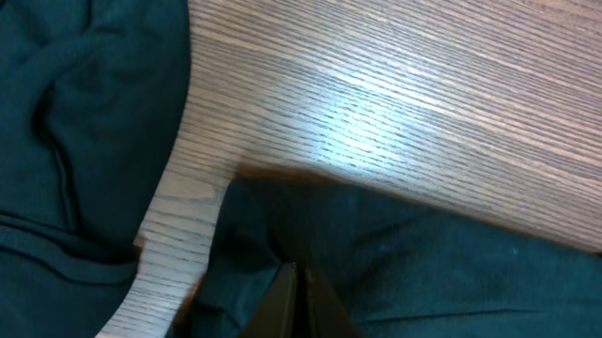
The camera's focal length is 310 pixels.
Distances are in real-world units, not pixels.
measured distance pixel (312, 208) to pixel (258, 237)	4.1 centimeters
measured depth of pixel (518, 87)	20.3 centimeters
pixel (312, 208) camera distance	20.9 centimeters
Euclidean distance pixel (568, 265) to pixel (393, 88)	19.5 centimeters
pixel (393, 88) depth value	19.7 centimeters
